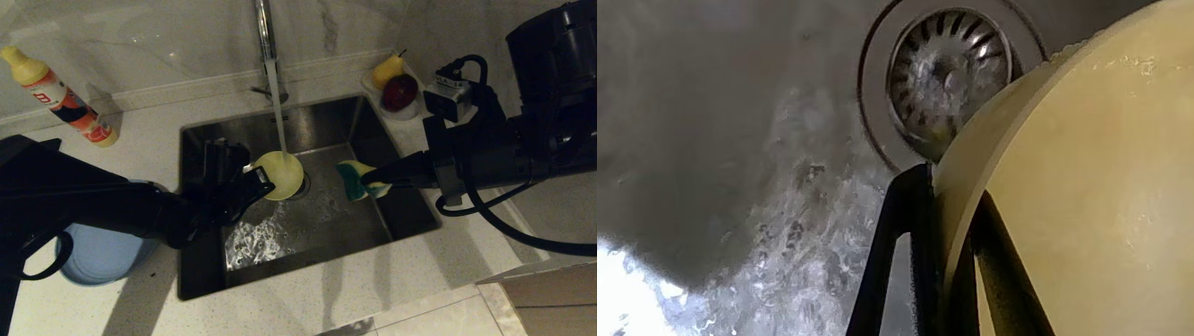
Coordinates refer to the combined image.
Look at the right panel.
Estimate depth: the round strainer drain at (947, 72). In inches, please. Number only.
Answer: 12.4
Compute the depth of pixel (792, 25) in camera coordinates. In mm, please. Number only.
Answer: 285
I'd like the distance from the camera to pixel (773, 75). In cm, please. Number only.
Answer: 28.1
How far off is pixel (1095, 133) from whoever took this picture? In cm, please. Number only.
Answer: 16.3
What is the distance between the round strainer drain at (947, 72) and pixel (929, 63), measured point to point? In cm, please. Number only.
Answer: 1.2
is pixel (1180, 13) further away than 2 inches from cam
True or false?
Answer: true
